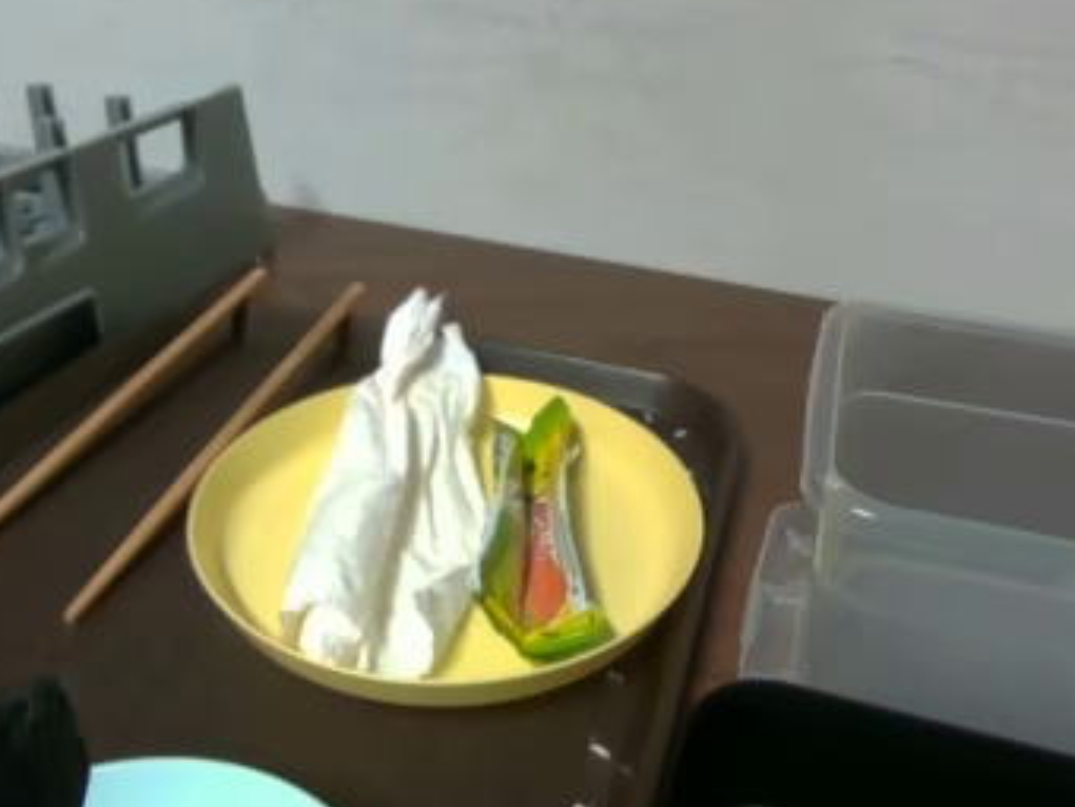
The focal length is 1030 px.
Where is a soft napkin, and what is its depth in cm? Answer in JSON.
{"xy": [384, 574], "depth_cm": 34.0}
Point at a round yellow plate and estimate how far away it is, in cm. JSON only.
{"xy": [630, 485], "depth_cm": 40.3}
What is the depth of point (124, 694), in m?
0.314
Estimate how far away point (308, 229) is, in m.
0.658
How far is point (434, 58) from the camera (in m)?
0.614
